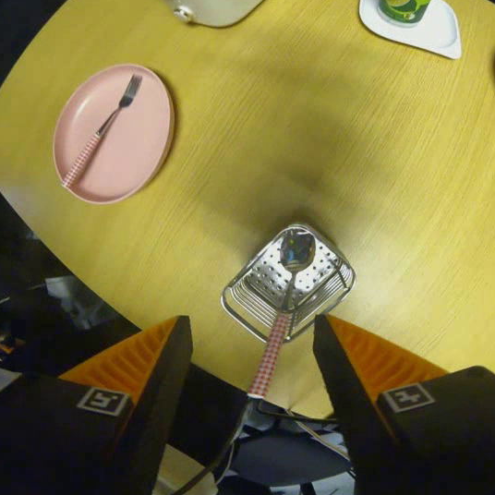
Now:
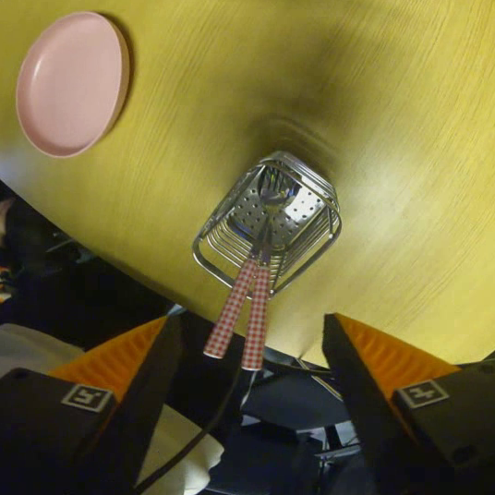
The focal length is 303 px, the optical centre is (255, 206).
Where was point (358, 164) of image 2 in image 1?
[364, 238]
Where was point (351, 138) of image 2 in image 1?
[359, 214]
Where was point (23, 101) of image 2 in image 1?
[60, 139]
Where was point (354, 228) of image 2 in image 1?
[356, 293]
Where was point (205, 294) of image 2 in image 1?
[212, 343]
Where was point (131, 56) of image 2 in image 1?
[175, 117]
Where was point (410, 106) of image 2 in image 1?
[411, 186]
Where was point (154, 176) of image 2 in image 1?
[178, 232]
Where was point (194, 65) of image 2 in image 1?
[231, 137]
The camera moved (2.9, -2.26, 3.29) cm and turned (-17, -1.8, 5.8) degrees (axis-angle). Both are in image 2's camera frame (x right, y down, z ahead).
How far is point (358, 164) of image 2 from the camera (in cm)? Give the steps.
In image 1: (364, 238)
Lens distortion: too large to triangulate
Estimated depth ≈ 26.5 cm
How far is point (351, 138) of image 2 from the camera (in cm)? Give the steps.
In image 1: (359, 214)
Lens distortion: too large to triangulate
Estimated depth ≈ 25.8 cm
